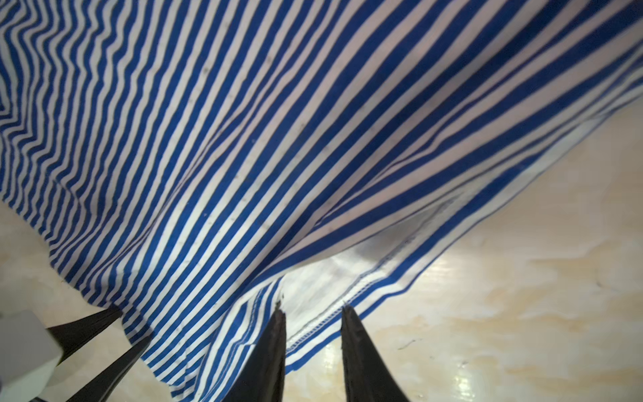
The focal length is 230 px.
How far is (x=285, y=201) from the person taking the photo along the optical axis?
128mm

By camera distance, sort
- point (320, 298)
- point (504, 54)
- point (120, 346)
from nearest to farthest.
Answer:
point (504, 54)
point (320, 298)
point (120, 346)

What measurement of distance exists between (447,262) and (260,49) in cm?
13.4

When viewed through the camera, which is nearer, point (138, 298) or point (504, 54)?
point (504, 54)

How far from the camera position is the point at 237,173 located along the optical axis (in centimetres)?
13.1

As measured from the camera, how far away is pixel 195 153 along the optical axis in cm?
14.0

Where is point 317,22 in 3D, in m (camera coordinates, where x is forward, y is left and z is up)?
(0.100, -0.001, 0.071)

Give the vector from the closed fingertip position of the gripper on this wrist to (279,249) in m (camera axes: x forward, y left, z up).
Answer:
(0.042, 0.022, 0.020)

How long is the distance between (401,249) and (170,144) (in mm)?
150

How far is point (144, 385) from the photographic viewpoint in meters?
0.236

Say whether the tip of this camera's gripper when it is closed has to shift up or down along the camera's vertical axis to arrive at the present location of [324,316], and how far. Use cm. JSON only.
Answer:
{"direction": "down", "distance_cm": 2.0}

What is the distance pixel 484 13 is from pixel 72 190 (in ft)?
0.945

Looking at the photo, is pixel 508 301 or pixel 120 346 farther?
pixel 120 346

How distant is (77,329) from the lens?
17.8 cm

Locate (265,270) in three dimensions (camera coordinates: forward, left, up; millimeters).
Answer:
(126, 28, -39)

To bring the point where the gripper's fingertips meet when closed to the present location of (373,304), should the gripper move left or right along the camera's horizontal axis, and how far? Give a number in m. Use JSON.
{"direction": "right", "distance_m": 0.033}

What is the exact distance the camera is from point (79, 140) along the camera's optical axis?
16.9 centimetres

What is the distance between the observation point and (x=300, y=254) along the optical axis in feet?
0.357

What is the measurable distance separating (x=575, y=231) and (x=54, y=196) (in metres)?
0.351

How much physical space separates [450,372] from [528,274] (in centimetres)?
6.7

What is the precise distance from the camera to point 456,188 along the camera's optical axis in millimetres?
86

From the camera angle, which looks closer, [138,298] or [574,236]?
[574,236]

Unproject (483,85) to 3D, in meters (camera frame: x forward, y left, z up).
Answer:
(0.087, -0.065, 0.040)

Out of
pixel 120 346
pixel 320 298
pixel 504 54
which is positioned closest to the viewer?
pixel 504 54

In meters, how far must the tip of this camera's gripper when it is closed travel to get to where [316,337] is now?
0.063

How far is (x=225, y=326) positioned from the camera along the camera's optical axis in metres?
0.162

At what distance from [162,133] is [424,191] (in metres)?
0.155
